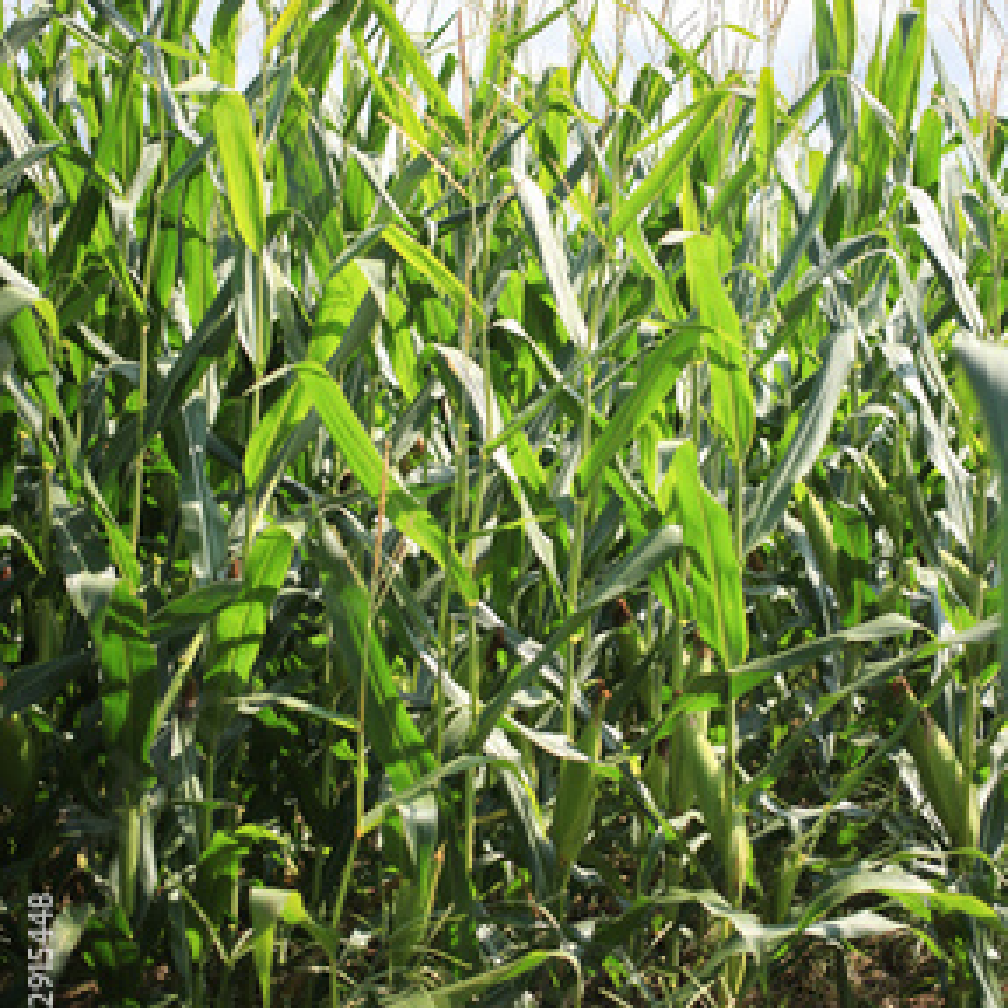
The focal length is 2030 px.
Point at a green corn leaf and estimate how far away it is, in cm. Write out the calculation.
Location: (372, 670)
Edges: (323, 526), (425, 796)
Span in pixels = √((425 - 323)² + (796 - 526)²) = 289 px
Real span ≈ 47.0 cm
Distance = focal length · real span / span in pixels = 2030 · 47.0 / 289 = 330.1 cm
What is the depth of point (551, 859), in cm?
347.4
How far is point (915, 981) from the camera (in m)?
3.914
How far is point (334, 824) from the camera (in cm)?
362.9
